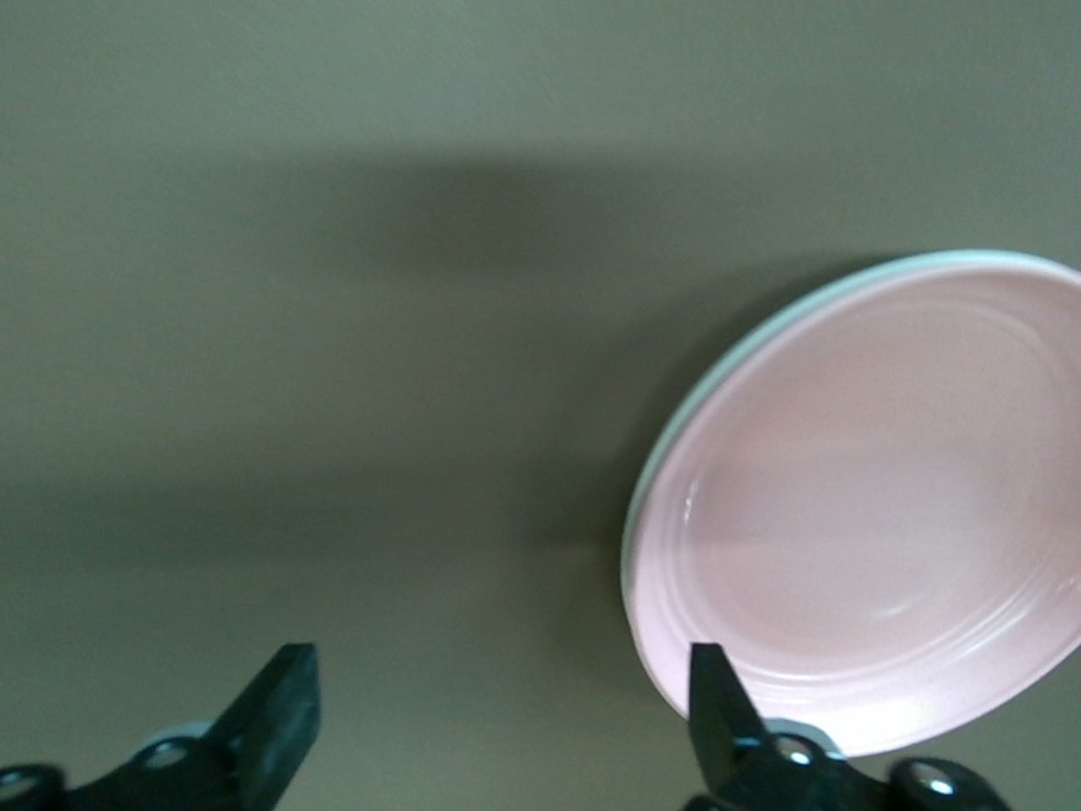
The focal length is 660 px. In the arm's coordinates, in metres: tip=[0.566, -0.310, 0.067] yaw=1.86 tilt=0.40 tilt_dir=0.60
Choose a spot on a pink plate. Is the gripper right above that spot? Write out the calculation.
Pink plate: pixel (857, 502)
Spot straight below the gripper: (488, 503)
Gap right in the image: about 0.133 m
Gap up in the image: about -0.008 m
Image right, in the arm's axes = (cos(yaw), sin(yaw)) = (cos(1.86), sin(1.86)) = (-0.285, 0.958)
Image up, in the arm's axes = (-sin(yaw), cos(yaw)) = (-0.958, -0.285)
Move = gap right * image right + gap up * image up = 0.133 * (-0.285, 0.958) + (-0.008) * (-0.958, -0.285) = (-0.030, 0.130) m
New position = tip + move = (0.566, -0.310) + (-0.030, 0.130) = (0.536, -0.180) m
Length of the move = sqrt((-0.030)^2 + 0.130^2) = 0.133 m
Lined up (within 0.02 m)? 0.133 >= 0.02, so no
